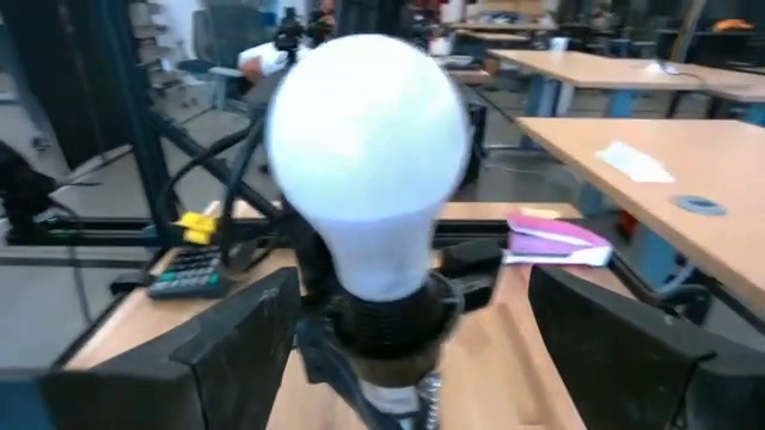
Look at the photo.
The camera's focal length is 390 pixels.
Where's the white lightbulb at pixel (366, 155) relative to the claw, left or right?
Left

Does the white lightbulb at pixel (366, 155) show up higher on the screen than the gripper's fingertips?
Yes

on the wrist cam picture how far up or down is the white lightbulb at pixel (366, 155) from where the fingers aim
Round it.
Up by 3 centimeters

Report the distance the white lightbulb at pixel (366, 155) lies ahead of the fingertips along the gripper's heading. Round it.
About 2 centimeters

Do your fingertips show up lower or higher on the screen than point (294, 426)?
Higher

